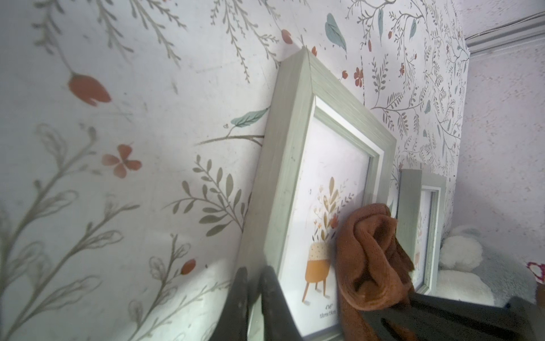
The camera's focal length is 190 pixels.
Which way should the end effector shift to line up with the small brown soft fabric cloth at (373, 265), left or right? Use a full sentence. For alignment with the small brown soft fabric cloth, the direction of travel is right.
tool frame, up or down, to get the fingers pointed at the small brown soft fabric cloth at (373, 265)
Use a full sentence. In the gripper frame, the vertical direction toward the small brown soft fabric cloth at (373, 265) is down.
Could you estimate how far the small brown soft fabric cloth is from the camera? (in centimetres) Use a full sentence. From the viewpoint of this photo, the small brown soft fabric cloth is 13.6 centimetres away.
